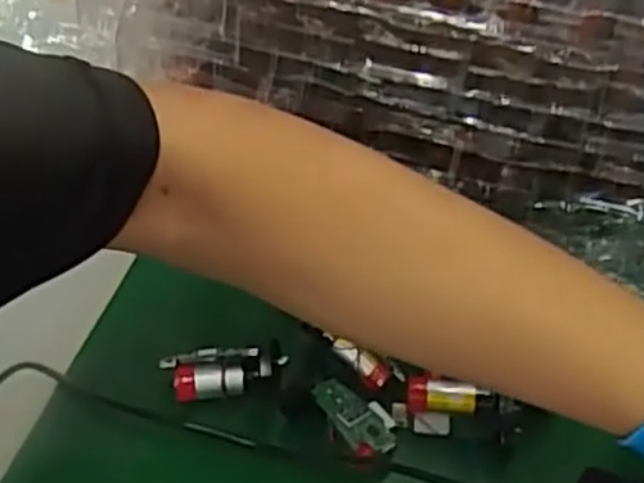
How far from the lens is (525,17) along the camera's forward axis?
324 mm

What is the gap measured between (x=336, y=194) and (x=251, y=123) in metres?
0.04

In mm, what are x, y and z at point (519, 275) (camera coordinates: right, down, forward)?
(61, 10, 267)

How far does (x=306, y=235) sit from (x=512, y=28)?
12.0 centimetres

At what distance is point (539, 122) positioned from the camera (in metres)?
0.37

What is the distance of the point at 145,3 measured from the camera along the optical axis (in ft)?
1.30

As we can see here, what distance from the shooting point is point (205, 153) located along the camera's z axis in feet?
0.92

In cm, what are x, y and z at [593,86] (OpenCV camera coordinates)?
(11.0, -6.3, 35.2)

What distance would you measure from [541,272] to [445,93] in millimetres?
116

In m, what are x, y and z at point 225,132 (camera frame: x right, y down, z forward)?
(-0.032, -0.036, 0.288)

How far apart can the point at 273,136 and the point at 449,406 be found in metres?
0.15

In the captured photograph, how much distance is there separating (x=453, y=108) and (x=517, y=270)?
0.416ft

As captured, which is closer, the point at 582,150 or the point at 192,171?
the point at 192,171

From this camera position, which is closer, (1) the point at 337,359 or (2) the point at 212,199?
(2) the point at 212,199

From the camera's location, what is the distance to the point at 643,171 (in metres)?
0.39

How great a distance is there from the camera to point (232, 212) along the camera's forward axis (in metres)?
0.28

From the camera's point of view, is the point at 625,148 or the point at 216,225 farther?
the point at 625,148

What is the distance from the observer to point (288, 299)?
29.6 centimetres

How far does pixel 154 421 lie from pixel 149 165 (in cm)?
14.5

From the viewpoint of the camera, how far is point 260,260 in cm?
28.9

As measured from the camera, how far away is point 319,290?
0.29 m
